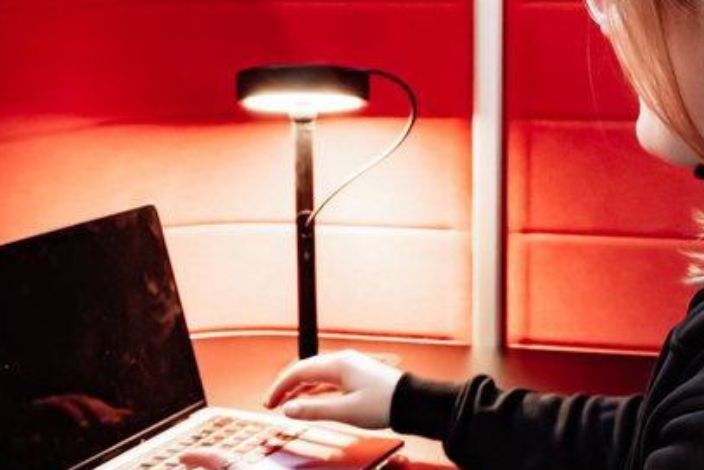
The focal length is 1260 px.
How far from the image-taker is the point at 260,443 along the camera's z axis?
1603 millimetres

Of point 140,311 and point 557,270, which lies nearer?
point 140,311

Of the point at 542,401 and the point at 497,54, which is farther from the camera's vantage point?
the point at 497,54

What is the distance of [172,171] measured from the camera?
216 centimetres

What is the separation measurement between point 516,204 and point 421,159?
18 cm

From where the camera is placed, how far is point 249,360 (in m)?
2.08

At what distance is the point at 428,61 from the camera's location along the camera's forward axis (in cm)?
211

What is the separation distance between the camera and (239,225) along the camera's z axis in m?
2.23

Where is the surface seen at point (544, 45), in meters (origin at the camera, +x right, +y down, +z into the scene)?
(0.32, -0.31, 2.06)

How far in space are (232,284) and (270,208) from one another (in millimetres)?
149

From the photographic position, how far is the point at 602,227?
2.10 meters

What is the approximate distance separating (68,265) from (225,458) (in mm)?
348

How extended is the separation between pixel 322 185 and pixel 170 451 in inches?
27.9

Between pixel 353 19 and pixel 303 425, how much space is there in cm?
78

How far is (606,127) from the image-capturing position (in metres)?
2.06

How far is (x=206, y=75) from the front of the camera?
215 centimetres

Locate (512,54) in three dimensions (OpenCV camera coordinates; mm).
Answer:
(269, -302, 2075)

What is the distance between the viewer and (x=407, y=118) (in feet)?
7.01

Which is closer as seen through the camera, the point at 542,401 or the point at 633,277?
the point at 542,401

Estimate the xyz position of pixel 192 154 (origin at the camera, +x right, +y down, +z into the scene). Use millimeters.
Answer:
(-269, -138, 2171)

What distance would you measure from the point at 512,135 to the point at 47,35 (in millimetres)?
763
